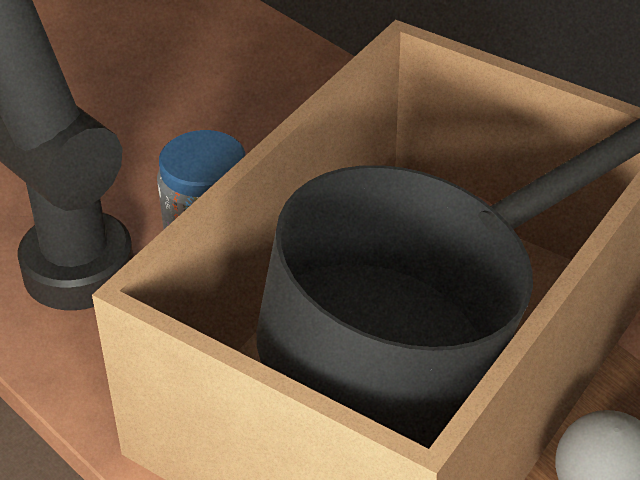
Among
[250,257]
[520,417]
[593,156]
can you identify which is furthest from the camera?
[250,257]

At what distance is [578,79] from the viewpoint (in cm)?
137.7

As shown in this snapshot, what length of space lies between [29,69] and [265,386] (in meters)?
0.298

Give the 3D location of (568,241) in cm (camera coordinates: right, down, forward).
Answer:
(20.9, 0.1, 110.1)

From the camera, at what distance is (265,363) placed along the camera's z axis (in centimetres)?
86.9

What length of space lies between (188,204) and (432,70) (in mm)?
236

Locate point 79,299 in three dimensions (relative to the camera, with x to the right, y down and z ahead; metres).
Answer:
(-0.196, 0.049, 1.066)

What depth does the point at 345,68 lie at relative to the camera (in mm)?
1034

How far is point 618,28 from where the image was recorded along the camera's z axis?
1.300 meters

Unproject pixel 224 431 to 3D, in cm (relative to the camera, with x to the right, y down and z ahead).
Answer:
(-6.3, 12.6, 86.1)

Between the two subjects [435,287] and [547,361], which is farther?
[435,287]

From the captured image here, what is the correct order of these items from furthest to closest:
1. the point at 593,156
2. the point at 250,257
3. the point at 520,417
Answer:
the point at 250,257
the point at 593,156
the point at 520,417

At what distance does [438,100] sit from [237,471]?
37.6 centimetres

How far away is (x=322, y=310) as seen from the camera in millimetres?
790

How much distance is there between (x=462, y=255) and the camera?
92.5 centimetres

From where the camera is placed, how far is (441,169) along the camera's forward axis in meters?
1.138

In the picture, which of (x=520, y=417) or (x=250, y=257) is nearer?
(x=520, y=417)

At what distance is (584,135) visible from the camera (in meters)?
1.024

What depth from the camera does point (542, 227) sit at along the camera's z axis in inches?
43.66

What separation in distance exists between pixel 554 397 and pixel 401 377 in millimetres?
178

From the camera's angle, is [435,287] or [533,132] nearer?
[435,287]

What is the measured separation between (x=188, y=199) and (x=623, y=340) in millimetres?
365

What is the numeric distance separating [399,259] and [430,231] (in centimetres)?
3.8
